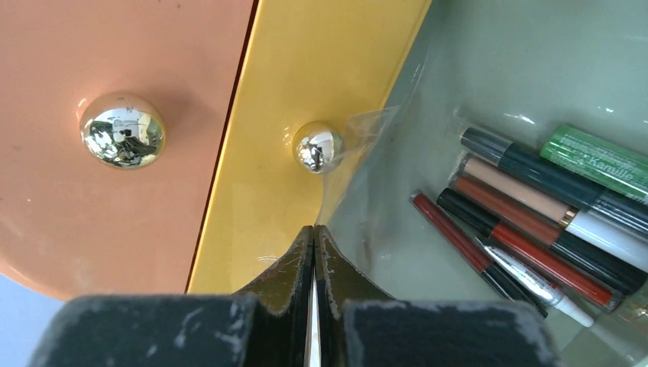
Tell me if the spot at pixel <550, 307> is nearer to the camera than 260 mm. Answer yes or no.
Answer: Yes
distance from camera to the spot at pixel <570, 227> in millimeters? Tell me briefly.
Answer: 173 mm or so.
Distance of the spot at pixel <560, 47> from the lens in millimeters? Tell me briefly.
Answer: 153 mm, roughly.
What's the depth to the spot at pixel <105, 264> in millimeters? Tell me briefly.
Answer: It's about 131 mm away.
